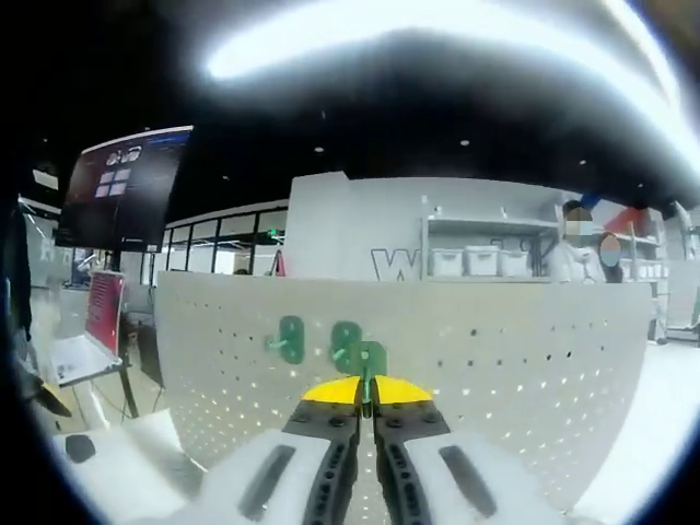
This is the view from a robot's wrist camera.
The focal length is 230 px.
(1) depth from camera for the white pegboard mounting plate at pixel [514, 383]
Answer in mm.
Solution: 148 mm, roughly.
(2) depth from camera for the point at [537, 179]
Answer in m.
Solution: It's roughly 2.399 m from the lens.
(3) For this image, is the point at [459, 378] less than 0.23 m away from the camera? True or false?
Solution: True
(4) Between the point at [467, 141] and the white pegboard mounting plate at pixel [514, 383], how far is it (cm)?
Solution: ~268.9 cm
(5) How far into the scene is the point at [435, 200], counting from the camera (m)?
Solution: Somewhere near 2.698 m.
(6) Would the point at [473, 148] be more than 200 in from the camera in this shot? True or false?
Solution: False
